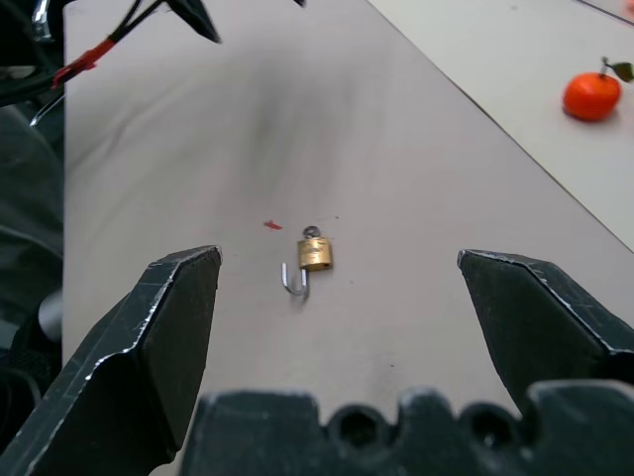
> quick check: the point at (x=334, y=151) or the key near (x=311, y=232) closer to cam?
the key near (x=311, y=232)
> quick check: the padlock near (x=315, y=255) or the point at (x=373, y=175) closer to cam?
the padlock near (x=315, y=255)
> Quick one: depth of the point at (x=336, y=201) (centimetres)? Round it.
roughly 28 centimetres
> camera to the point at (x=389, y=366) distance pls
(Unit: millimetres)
roughly 210 millimetres
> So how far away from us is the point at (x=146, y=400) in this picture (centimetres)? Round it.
roughly 6 centimetres
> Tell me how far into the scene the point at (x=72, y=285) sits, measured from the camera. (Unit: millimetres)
roughly 286 millimetres
